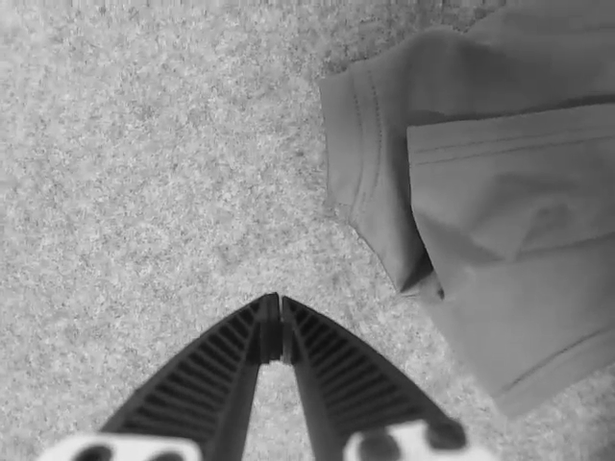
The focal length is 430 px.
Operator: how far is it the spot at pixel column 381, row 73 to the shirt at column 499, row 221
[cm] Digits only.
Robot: 9.2
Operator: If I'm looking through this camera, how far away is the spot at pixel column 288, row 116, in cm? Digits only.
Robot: 24.4
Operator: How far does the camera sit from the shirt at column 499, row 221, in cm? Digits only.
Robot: 21.3
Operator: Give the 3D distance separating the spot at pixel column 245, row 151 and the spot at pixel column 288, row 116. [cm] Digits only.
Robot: 3.3
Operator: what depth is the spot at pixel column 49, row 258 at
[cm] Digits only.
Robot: 29.7
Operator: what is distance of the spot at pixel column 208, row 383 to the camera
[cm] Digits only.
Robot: 9.4
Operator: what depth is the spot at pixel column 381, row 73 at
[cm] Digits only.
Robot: 20.2
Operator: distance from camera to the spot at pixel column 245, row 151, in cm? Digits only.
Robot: 25.3
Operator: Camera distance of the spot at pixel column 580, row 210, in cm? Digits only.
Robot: 21.2
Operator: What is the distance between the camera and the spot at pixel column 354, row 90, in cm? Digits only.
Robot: 20.5
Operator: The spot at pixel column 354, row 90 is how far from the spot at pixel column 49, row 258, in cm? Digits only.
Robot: 23.4
